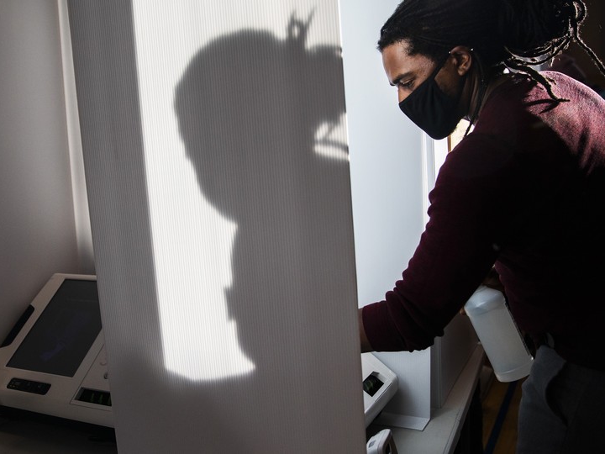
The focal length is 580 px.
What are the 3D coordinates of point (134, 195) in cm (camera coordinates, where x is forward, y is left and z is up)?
(89, 26, 5)

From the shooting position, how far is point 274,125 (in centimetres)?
79

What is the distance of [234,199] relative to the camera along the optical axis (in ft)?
2.71

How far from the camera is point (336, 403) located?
82cm

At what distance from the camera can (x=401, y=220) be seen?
1380 mm

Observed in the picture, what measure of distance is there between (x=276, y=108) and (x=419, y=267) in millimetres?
296

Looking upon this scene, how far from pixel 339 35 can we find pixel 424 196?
68cm

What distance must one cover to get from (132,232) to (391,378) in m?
0.76

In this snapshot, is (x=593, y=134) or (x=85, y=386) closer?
(x=593, y=134)

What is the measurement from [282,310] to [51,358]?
0.90m

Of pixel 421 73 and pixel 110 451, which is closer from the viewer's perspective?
pixel 421 73

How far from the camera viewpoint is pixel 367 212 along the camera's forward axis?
1.40m

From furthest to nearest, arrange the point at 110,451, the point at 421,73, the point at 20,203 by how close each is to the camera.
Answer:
the point at 20,203 > the point at 110,451 > the point at 421,73

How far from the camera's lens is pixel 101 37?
873 mm

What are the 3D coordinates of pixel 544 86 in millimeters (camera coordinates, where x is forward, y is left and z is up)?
(863, -348, 203)

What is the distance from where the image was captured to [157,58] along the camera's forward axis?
0.84 metres

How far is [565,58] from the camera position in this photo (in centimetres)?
222

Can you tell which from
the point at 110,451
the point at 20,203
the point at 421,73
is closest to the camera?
the point at 421,73

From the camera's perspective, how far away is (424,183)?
4.42ft

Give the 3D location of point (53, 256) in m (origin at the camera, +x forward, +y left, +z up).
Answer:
(1.70, 0.75, -0.09)

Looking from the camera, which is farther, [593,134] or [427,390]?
[427,390]

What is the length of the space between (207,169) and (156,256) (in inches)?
6.5

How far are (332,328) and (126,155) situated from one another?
0.41m
